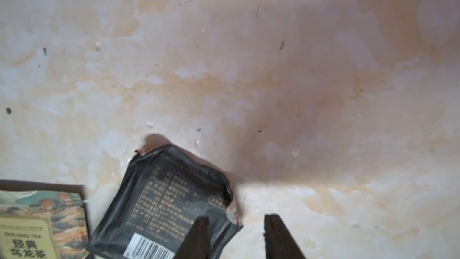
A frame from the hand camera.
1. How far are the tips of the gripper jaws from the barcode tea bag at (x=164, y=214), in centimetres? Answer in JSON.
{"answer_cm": 5.4}
